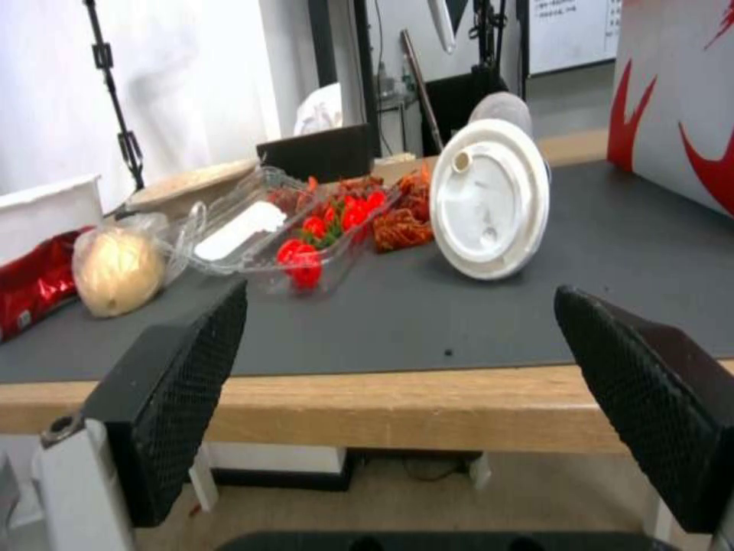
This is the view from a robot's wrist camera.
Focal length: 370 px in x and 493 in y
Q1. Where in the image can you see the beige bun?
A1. (115, 267)

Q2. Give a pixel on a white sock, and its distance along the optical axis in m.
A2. No white sock in this image

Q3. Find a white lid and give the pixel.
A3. (490, 198)

